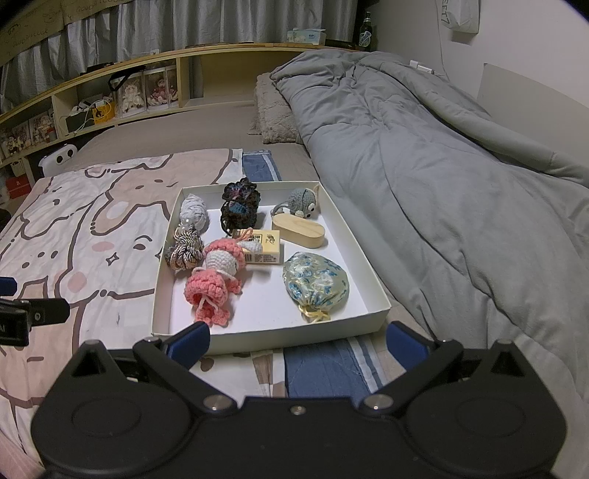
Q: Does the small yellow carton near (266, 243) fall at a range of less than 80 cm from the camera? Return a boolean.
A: True
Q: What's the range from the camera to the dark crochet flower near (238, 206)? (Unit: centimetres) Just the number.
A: 42.8
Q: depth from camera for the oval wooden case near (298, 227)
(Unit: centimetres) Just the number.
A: 44.2
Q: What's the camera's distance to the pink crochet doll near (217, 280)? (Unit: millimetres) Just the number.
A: 308
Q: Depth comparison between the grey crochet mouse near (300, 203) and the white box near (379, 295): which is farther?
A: grey crochet mouse
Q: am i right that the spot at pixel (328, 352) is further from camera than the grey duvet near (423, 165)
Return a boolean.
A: False
